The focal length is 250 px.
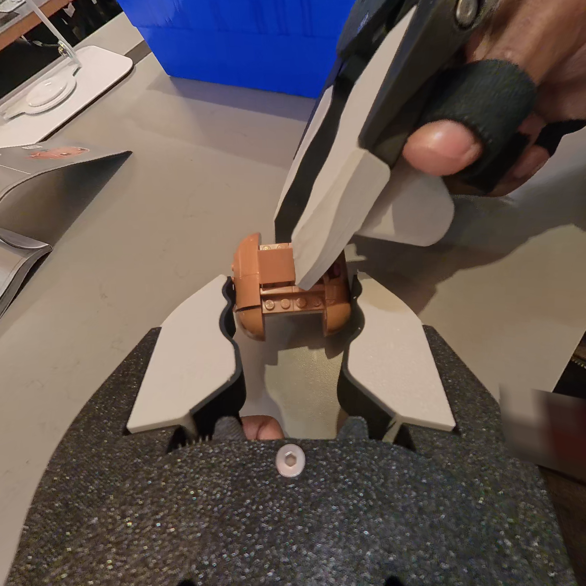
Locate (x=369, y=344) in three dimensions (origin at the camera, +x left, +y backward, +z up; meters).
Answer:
(-0.025, -0.082, -0.017)

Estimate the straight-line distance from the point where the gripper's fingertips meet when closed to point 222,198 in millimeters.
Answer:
127

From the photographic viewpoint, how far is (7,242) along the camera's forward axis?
210mm

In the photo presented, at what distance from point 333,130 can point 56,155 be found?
0.985ft

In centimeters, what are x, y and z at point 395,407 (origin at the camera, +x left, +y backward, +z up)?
(-2.6, -6.3, -2.9)

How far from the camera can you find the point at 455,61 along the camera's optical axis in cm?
8.0

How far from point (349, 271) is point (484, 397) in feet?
0.38

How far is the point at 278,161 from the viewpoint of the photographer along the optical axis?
0.23 metres

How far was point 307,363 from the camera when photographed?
15.5 cm

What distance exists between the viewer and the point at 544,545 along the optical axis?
0.139 feet

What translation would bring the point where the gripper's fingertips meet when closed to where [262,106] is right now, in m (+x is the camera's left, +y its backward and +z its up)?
(0.031, -0.120, 0.191)

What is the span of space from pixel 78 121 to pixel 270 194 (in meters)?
0.32

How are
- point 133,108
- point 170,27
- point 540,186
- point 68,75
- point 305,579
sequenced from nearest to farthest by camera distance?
point 305,579 → point 540,186 → point 170,27 → point 133,108 → point 68,75

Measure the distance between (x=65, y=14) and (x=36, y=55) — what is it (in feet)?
0.86

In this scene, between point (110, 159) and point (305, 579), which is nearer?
point (305, 579)

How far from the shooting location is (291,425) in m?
0.14

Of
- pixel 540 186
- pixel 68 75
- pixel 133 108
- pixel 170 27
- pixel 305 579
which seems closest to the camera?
pixel 305 579

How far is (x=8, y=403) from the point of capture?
183mm

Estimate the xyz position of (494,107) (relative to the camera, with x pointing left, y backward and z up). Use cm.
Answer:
(-5.8, -7.1, 5.3)

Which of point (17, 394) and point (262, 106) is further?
point (262, 106)

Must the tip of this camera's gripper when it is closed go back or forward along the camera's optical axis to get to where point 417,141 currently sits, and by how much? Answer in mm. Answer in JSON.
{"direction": "back", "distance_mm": 70}

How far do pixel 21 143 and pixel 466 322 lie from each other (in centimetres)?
53.7

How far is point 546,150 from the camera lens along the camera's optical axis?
0.12 meters

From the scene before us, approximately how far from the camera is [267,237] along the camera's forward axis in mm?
198

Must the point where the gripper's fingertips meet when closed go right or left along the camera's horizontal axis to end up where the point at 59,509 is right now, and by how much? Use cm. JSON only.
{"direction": "left", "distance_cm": 4.3}

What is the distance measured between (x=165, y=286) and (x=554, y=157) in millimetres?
306
